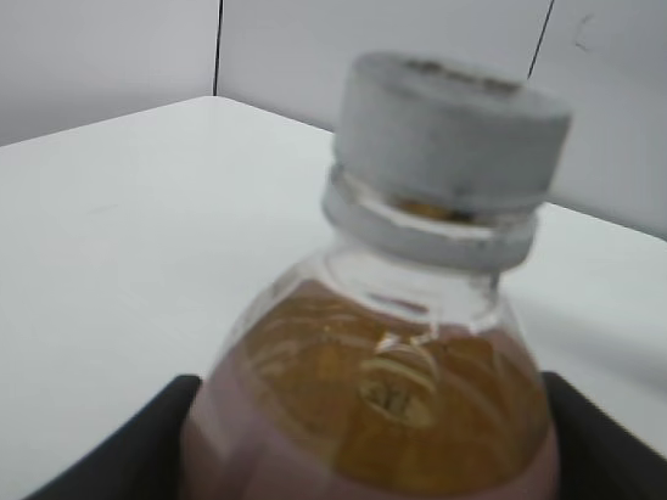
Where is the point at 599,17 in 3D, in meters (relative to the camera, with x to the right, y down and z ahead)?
(0.245, -0.214, 0.547)

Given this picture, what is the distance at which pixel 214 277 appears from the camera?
39.5 centimetres

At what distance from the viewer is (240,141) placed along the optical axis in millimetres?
624

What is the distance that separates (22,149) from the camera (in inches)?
20.17

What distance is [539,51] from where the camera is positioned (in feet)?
1.91

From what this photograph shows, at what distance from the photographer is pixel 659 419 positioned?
1.144 feet

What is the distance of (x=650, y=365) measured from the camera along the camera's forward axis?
1.294 feet

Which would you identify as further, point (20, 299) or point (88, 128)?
point (88, 128)

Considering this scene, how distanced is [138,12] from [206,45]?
106mm

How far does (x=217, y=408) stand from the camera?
90mm

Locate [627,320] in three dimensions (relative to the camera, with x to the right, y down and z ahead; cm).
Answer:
(21.6, 5.2, 43.8)

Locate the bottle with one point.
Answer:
[376, 445]

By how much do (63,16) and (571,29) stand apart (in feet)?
1.57

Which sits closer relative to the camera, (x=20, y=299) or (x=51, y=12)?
(x=20, y=299)

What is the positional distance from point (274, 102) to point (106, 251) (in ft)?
1.27

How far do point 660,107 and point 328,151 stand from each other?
0.32 m

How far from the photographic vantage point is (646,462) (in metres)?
0.08

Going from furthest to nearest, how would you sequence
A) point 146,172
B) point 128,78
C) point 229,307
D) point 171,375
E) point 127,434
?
1. point 128,78
2. point 146,172
3. point 229,307
4. point 171,375
5. point 127,434
